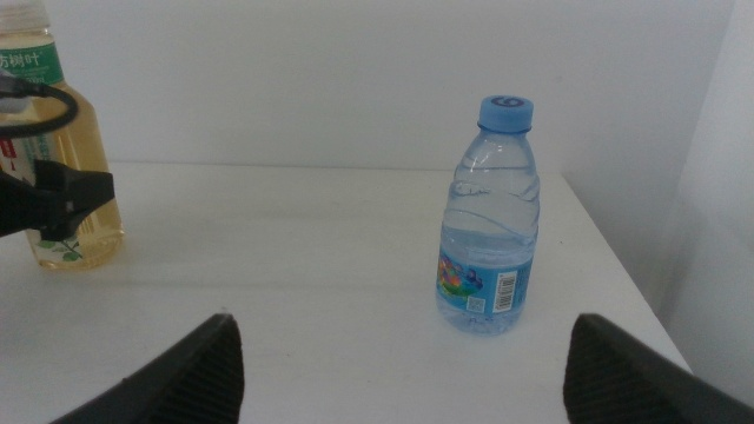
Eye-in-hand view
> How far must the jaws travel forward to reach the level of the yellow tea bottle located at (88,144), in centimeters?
Roughly 30.3 centimeters.
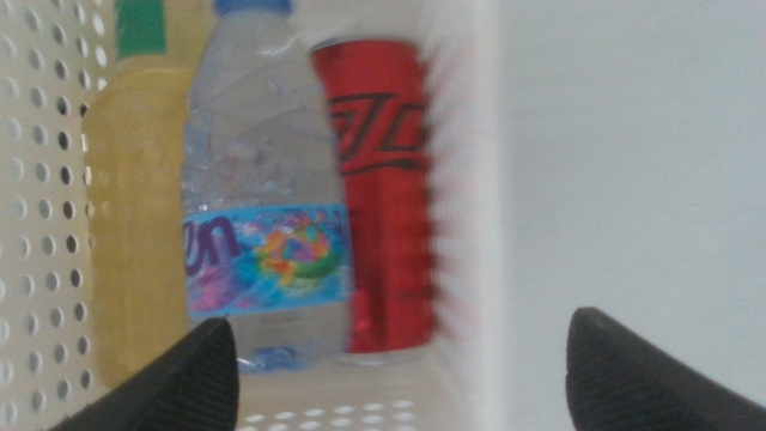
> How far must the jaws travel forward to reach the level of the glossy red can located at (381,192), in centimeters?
Roughly 14.2 centimeters.
